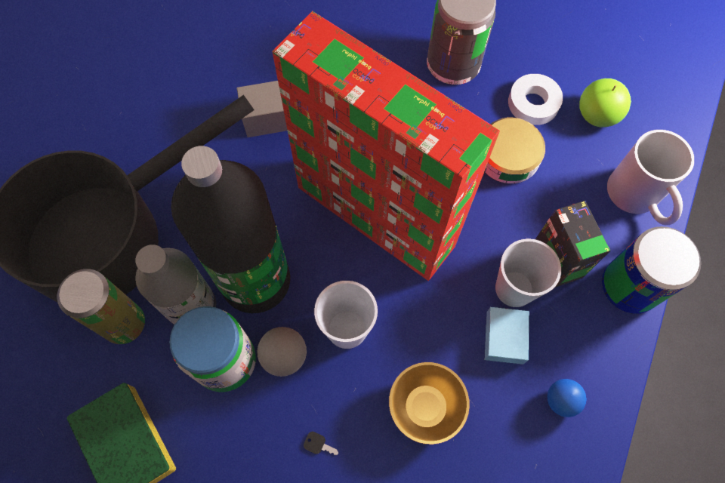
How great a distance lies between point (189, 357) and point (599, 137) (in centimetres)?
61.0

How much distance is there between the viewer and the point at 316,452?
75.1cm

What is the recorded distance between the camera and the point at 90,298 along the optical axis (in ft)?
2.23

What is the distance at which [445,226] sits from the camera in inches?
26.05

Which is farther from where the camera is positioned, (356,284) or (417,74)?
(417,74)

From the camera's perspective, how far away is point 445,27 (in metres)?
0.83

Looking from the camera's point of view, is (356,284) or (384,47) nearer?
(356,284)

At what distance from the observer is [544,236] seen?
31.91 inches

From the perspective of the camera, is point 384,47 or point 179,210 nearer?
point 179,210

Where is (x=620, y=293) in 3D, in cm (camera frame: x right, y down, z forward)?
(30.6, 6.2, 78.4)

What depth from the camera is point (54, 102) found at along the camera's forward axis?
0.92m

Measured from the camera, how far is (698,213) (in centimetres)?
183.9

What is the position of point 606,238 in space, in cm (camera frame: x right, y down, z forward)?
(31.4, -0.4, 85.1)

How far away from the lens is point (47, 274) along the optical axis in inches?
32.45

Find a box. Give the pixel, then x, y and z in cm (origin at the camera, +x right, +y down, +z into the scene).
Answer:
(574, 241), at (23.8, 0.0, 74.2)

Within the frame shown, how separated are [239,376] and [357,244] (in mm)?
225

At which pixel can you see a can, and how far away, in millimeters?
(515,151), 856 millimeters

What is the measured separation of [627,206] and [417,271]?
0.944ft

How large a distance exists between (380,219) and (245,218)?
8.61 inches
